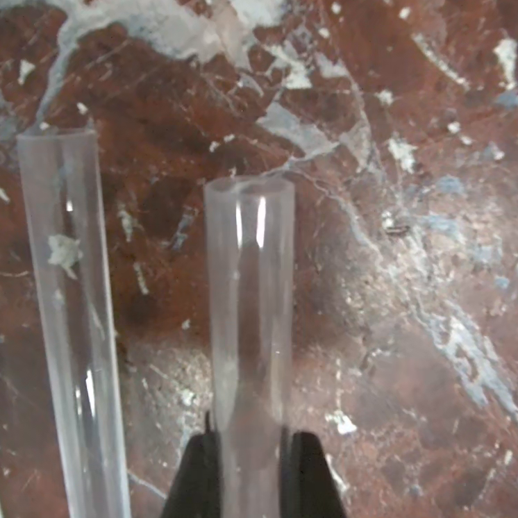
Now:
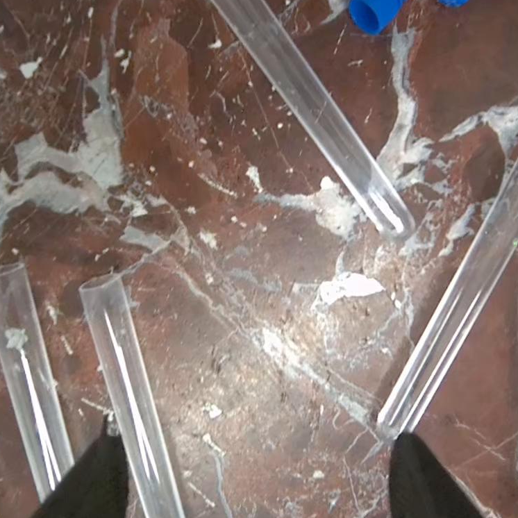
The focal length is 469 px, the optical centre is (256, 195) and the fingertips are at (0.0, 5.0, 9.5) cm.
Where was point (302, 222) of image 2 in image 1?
out of view
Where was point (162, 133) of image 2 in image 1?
out of view
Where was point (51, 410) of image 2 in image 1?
[104, 371]
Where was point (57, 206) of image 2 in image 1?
[162, 43]
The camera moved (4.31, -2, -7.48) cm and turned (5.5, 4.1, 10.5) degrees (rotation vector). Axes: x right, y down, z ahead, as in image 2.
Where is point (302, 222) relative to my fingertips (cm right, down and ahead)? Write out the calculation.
Same point in image 1: out of view, so can't triangulate
Estimated depth ≈ 18.8 cm
Right of the camera = (x − centre x) × depth / focal length = (302 − 256) × 18.8 / 469 = 1.8 cm
Down from the camera = (y − centre y) × depth / focal length = (222 − 195) × 18.8 / 469 = 1.1 cm
Offset = (right, down, depth) − fingertips = (1.8, 1.1, 18.8) − (0.0, 5.0, 9.5) = (1.8, -3.9, 9.3) cm
Between the fingers? no
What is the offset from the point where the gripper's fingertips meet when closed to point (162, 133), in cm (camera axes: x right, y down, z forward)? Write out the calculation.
Same point in image 1: out of view, so can't triangulate
Estimated depth ≈ 17.7 cm
Right of the camera = (x − centre x) × depth / focal length = (162 − 256) × 17.7 / 469 = -3.5 cm
Down from the camera = (y − centre y) × depth / focal length = (133 − 195) × 17.7 / 469 = -2.3 cm
Offset = (right, down, depth) − fingertips = (-3.5, -2.3, 17.7) − (0.0, 5.0, 9.5) = (-3.5, -7.3, 8.2) cm
Between the fingers? no
